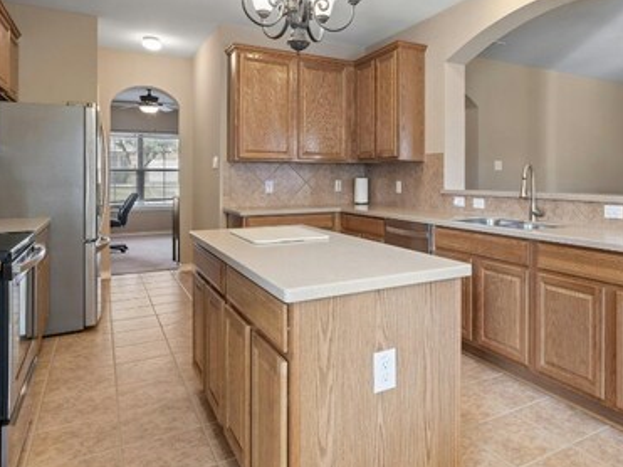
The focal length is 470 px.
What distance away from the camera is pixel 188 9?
4183 mm

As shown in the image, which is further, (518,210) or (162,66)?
(162,66)

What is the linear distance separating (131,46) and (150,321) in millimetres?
3271

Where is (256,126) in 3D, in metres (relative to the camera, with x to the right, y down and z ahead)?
(-0.47, -0.98, 4.28)

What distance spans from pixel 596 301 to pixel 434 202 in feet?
7.00

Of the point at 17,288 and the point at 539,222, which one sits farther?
the point at 539,222

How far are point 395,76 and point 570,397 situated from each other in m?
2.88

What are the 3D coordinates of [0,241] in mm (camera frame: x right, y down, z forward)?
(-1289, 14, 2238)

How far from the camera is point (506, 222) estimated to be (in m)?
3.02

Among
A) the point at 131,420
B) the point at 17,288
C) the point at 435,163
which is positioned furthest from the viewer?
the point at 435,163

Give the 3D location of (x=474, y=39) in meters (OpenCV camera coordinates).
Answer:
(1.34, -1.59, 3.53)

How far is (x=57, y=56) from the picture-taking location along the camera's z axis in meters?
4.43

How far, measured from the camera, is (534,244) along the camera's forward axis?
93.7 inches

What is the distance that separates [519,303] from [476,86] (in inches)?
155

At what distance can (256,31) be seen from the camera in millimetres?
4681

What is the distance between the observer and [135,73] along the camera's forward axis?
19.2ft

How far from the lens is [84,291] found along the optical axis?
3.89 m

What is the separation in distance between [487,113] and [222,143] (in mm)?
3388

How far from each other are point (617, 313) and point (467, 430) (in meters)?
0.87

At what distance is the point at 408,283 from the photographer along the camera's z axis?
1443mm

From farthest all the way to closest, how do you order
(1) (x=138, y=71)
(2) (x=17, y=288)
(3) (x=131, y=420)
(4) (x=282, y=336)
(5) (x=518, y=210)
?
(1) (x=138, y=71) → (5) (x=518, y=210) → (3) (x=131, y=420) → (2) (x=17, y=288) → (4) (x=282, y=336)

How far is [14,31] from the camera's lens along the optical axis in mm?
4063

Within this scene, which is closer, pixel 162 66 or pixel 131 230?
pixel 162 66
